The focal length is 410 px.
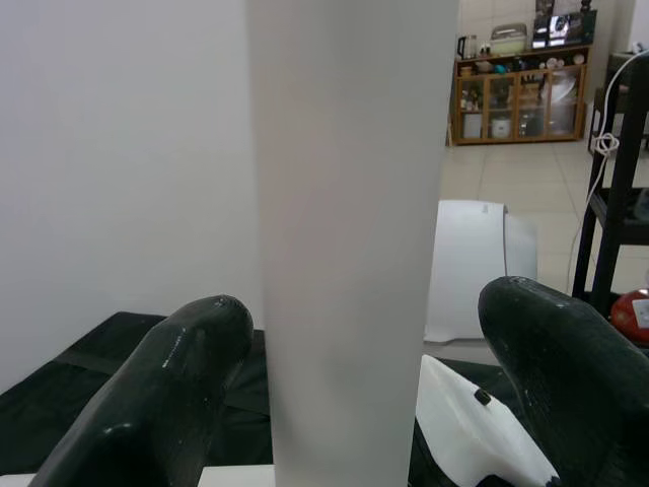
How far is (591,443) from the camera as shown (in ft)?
0.214

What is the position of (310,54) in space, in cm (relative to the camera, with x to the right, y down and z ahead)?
(-0.3, -3.0, 6.4)

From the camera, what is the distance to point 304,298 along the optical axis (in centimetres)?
8.0

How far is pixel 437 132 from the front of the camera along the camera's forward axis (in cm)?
7.1

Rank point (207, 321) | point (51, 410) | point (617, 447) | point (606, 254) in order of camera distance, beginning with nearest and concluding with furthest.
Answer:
point (617, 447) → point (207, 321) → point (51, 410) → point (606, 254)

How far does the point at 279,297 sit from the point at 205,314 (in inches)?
0.62

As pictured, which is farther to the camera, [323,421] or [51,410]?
[51,410]

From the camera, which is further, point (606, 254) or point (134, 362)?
point (606, 254)

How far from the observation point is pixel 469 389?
6.08 inches

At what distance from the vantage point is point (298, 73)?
0.066m

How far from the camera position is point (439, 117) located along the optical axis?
7.0 centimetres

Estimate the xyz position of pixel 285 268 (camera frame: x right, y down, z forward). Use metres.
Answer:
(-0.008, 0.005, 0.079)

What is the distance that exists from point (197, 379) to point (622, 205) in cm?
98.4

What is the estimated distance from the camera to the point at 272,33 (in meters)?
0.065

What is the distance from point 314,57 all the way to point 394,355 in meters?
0.061

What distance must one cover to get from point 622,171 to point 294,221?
3.114 ft

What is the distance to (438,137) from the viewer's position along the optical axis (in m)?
0.071

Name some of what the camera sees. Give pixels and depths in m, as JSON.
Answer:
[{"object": "leg", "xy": [351, 222], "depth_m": 0.074}]
